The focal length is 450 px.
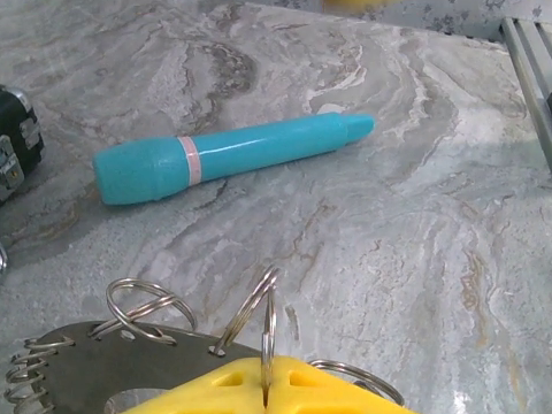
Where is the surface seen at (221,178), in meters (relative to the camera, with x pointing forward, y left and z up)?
(0.359, 0.044, 0.022)

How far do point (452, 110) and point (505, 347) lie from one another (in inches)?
10.39

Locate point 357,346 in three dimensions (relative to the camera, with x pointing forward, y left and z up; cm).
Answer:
(26.7, -4.8, -8.2)

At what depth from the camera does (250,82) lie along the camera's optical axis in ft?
1.526

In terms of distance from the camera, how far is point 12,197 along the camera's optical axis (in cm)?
32.3

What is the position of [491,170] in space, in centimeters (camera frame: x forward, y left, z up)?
(39.9, -18.7, 3.1)

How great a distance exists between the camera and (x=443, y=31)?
2.226 feet

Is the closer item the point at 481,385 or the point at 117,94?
the point at 481,385

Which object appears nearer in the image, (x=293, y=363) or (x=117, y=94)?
(x=293, y=363)

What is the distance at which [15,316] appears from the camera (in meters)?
0.257

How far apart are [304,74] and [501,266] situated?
11.01 inches

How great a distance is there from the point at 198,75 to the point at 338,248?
25.5cm

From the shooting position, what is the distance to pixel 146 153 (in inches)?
12.05

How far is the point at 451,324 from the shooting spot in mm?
284

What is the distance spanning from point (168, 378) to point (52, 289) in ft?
0.540

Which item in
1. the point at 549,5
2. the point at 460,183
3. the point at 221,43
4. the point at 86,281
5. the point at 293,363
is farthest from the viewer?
the point at 549,5

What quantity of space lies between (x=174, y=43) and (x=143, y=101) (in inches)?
4.89

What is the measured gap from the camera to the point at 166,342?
140 mm

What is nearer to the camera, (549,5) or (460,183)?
(460,183)

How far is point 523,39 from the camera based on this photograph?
0.606 meters

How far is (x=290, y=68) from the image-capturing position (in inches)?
19.46

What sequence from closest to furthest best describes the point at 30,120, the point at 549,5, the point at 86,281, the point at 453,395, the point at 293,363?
the point at 293,363, the point at 453,395, the point at 86,281, the point at 30,120, the point at 549,5

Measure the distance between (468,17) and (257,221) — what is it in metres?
0.520
